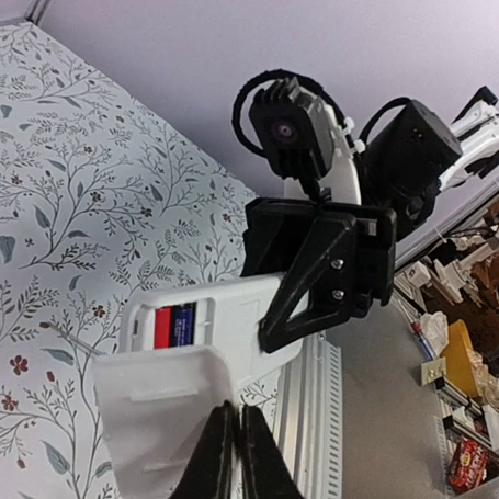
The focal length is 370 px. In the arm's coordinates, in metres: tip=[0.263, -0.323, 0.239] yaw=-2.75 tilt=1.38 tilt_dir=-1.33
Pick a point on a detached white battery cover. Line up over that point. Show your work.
Detached white battery cover: at (157, 395)
Spot straight below the gripper: (43, 487)
Gap right in the picture: about -0.023 m (as if seen from straight overhead; perspective puts the point's pixel right of the landing spot)
Gap up in the picture: about 0.001 m
Picture right, in the arm's axes = (cos(yaw), sin(yaw)) = (cos(-2.75), sin(-2.75)) = (-0.924, -0.382)
Picture up, in the arm's axes = (-sin(yaw), cos(yaw)) = (0.382, -0.924)
Move = gap right * picture right + gap up * picture up = -0.023 * (-0.924, -0.382) + 0.001 * (0.382, -0.924) = (0.022, 0.008) m
Goal = tip + move = (0.263, -0.323) + (0.022, 0.008) = (0.285, -0.315) m
Length of the move = sqrt(0.022^2 + 0.008^2) = 0.023 m
Already lined up (within 0.02 m)? 0.023 >= 0.02, so no
